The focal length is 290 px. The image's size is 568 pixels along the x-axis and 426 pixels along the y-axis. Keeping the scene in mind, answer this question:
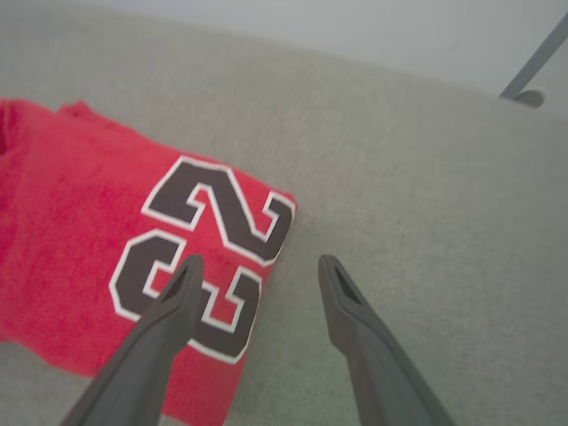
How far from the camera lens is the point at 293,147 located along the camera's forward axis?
261 millimetres

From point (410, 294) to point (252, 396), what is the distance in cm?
11.8

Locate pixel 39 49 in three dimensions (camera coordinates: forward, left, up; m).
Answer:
(0.319, 0.295, 0.199)

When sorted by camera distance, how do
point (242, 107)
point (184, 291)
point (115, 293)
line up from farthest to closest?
point (242, 107), point (115, 293), point (184, 291)

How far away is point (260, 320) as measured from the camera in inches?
7.08

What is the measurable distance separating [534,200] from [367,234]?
16.3cm

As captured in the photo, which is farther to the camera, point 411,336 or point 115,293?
point 411,336

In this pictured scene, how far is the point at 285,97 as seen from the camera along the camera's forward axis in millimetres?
302

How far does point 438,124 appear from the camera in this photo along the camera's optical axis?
30.5cm

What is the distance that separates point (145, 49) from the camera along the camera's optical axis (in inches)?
12.50

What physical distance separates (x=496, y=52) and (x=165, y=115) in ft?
1.530

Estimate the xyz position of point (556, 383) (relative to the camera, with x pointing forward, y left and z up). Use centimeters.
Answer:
(18.4, -16.6, -10.4)

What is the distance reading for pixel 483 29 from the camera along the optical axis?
16.24 inches

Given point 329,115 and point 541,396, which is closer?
point 541,396

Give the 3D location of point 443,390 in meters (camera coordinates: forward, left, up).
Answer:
(0.173, -0.091, -0.102)

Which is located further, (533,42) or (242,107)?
(533,42)

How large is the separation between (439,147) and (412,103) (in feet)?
0.197

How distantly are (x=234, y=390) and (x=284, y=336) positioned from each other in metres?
0.042

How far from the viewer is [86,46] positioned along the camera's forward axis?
315 millimetres

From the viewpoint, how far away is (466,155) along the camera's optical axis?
0.285m

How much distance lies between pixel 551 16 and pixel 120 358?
570 mm

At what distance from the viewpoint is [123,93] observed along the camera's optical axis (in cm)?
27.9

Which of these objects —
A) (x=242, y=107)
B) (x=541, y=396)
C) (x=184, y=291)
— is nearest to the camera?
(x=184, y=291)
